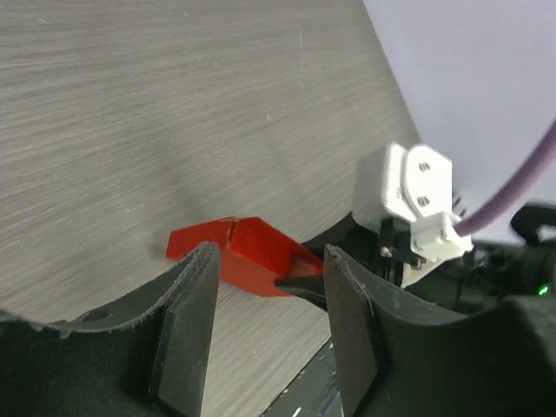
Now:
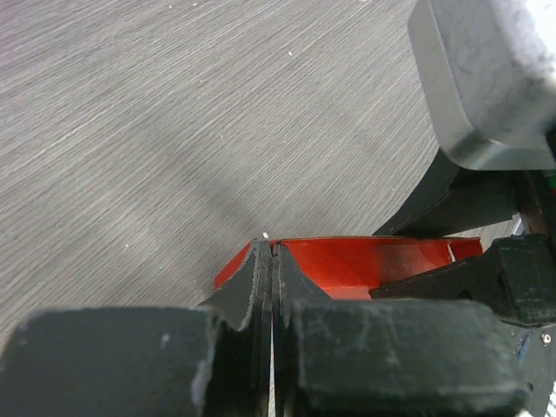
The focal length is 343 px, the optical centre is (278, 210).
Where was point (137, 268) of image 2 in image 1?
[132, 228]
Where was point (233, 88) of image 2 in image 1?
[225, 129]
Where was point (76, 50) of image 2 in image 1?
[130, 71]
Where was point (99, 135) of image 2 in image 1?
[130, 133]
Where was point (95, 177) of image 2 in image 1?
[120, 160]
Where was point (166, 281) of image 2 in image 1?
[148, 243]
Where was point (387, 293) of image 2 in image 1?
[289, 280]
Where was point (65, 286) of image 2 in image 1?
[82, 225]
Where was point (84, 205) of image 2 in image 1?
[108, 176]
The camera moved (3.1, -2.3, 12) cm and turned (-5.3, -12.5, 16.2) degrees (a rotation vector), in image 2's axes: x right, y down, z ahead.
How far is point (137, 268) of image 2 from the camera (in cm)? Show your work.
Same point in image 1: (132, 228)
Lens distortion: small
With the camera's turn undone = (132, 228) rotated by (5.3, 12.5, -16.2) degrees = (219, 224)
Shift in x = 219 - 137 = 82 px
Pixels from centre = 219 - 278 = -59 px
Depth = (focal length * move right - pixels from centre * move ahead) / shift = (343 * 3.1 - (-59) * 12) / 82 = (1063.3 - (-708)) / 82 = 1771.3 / 82 = 21.6 cm
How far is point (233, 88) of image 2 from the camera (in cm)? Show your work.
Same point in image 1: (225, 129)
Lens distortion: small
With the camera's turn undone = (225, 129) rotated by (5.3, 12.5, -16.2) degrees = (274, 104)
Shift in x = 274 - 233 = 41 px
Pixels from centre = 274 - 278 = -4 px
Depth = (focal length * move right - pixels from centre * move ahead) / shift = (343 * 3.1 - (-4) * 12) / 41 = (1063.3 - (-48)) / 41 = 1111.3 / 41 = 27.1 cm
